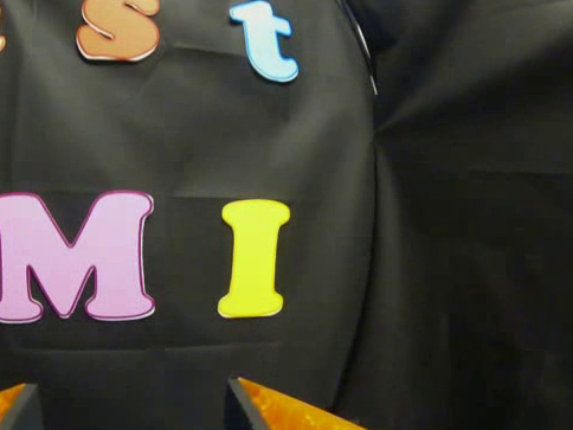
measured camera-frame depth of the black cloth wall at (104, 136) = 0.73 meters.
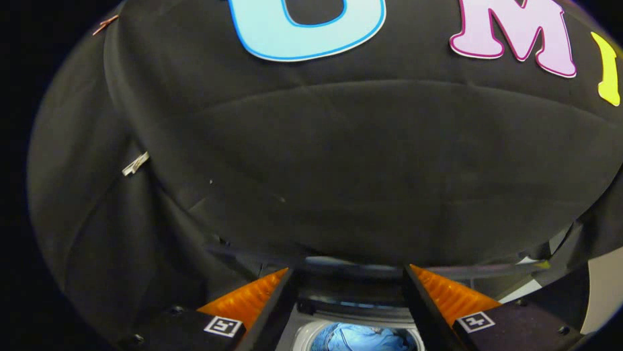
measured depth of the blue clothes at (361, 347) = 0.51 meters.
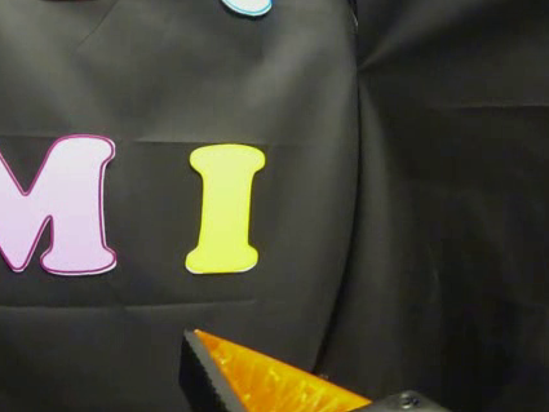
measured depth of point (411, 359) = 0.83 meters.
